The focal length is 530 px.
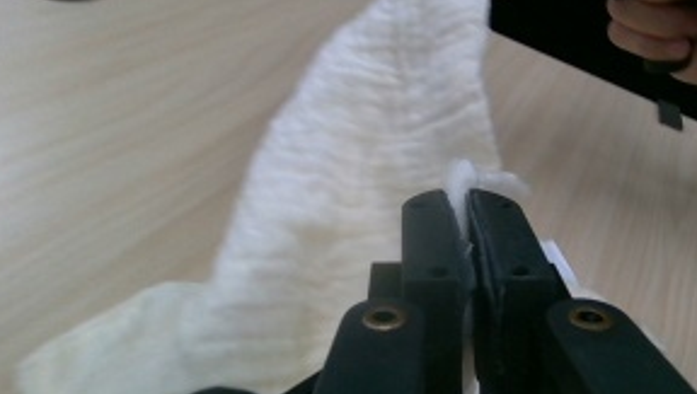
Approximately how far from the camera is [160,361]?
0.189 metres

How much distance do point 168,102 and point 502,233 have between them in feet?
0.888

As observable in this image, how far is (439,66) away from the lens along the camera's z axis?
0.175 metres

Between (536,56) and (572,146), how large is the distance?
5.86 inches

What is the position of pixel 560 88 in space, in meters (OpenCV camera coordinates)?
(0.183, -0.094, 0.437)

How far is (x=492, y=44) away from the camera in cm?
47.9

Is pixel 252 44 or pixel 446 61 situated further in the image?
pixel 252 44

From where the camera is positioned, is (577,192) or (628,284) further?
(577,192)

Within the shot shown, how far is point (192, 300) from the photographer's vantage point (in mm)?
207

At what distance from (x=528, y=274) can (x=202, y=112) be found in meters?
0.273

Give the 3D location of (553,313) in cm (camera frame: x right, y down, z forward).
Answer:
(2.7, 1.6, 6.7)

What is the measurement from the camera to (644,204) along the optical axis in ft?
1.074

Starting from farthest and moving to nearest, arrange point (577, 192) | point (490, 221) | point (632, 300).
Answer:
point (577, 192), point (632, 300), point (490, 221)

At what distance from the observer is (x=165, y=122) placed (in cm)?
30.5

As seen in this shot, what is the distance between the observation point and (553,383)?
6.8 centimetres

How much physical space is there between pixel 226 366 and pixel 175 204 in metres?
0.099

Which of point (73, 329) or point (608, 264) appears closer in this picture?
point (73, 329)

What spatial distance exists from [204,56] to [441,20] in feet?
0.725

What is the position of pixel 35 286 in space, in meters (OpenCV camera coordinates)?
(-0.119, 0.034, 0.214)

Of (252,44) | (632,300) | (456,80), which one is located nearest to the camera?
(456,80)

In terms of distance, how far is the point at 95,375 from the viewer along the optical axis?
0.186m

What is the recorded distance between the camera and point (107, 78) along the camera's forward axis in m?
0.326

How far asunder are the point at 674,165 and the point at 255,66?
31.6 cm
